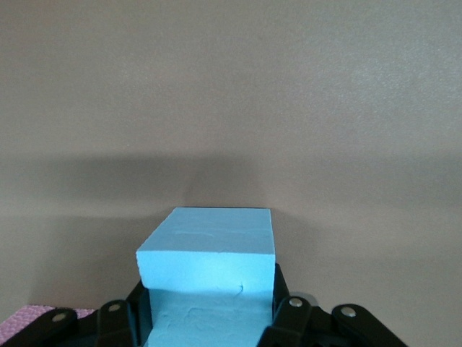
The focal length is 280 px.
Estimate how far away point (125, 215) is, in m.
0.190
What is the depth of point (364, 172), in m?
0.169
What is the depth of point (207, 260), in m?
0.120
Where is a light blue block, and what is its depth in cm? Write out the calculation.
Pixel: (206, 263)
Edge pixels: (141, 277), (273, 277)
Apparent size = 273 - 141 = 132 px
Physical size ~ 5.9 cm
Depth = focal length * physical size / apparent size = 280 * 5.9 / 132 = 12.5 cm
